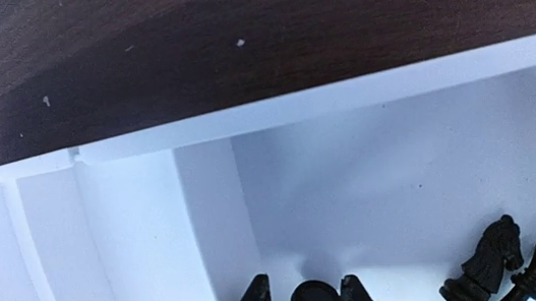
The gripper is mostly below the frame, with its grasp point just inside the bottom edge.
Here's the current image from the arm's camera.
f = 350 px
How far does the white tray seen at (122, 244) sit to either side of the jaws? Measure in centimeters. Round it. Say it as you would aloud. eight centimetres left
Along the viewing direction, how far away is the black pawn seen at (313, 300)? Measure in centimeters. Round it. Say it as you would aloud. ten centimetres
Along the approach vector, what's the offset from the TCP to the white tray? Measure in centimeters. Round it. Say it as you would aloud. three centimetres
